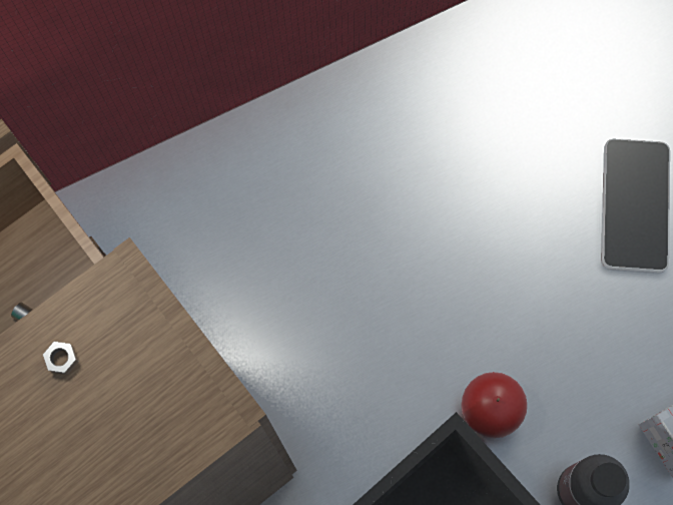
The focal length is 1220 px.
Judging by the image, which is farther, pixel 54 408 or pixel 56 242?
pixel 56 242

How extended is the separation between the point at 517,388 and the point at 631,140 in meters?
0.309

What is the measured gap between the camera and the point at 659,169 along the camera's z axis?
1308 millimetres

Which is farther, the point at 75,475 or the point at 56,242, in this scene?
the point at 56,242

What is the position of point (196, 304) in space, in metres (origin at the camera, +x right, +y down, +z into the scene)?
(-0.147, 0.054, 1.286)

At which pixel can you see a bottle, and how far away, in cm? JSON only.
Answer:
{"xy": [594, 482], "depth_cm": 110.2}

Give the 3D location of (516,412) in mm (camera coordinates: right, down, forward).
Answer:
(176, 156, 1198)

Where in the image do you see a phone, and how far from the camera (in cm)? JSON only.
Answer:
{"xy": [636, 205], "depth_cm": 129.8}

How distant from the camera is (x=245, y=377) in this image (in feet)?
4.152

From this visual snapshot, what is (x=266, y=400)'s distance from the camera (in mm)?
1259

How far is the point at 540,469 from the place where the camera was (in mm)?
1237

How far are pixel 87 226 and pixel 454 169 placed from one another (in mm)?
400

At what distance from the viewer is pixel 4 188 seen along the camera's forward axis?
0.935 meters

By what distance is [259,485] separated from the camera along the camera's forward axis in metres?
1.093

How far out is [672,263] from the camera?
129.0cm

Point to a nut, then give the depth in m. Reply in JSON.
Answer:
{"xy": [53, 352], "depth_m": 0.818}

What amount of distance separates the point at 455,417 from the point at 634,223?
31.8cm

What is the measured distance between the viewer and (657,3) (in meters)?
1.366

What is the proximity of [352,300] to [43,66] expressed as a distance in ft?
1.814
